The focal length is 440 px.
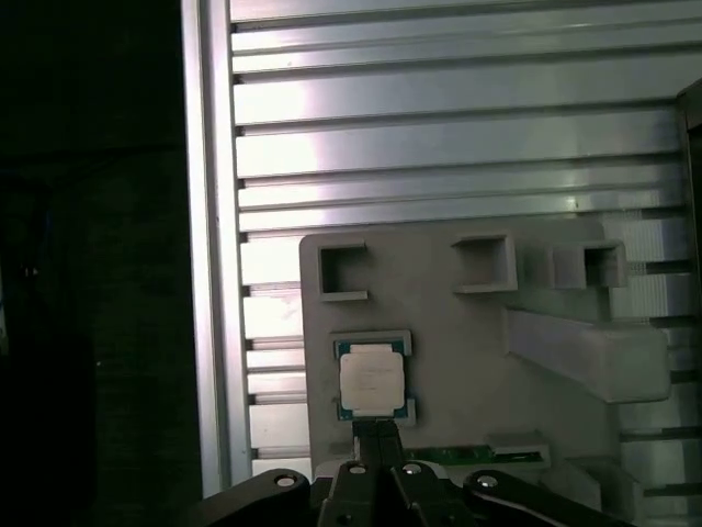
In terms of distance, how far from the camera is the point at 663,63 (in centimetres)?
31.5

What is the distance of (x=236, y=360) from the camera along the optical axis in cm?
32.0

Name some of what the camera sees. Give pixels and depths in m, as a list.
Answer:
- cpu (373, 380): 0.294 m
- fixture (472, 342): 0.308 m

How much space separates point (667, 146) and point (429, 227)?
184mm

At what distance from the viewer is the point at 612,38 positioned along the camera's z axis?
12.46 inches

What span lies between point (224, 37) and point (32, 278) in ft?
3.66

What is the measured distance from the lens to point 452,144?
31.9 cm

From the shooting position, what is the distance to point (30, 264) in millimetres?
1109

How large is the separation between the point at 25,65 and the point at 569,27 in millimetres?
1410

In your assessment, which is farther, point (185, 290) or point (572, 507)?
point (185, 290)

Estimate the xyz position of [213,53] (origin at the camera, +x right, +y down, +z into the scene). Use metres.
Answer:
(-0.103, -0.163, 0.327)

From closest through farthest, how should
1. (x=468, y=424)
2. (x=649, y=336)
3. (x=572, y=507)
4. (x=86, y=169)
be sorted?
1. (x=572, y=507)
2. (x=649, y=336)
3. (x=468, y=424)
4. (x=86, y=169)

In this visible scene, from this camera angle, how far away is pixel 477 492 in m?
0.11

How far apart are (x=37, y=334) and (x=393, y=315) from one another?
1.21 m

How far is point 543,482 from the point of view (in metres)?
0.30

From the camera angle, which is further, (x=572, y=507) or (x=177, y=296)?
(x=177, y=296)

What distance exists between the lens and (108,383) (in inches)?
45.35

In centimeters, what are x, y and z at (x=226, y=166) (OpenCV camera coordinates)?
(-9.1, -7.6, 32.5)
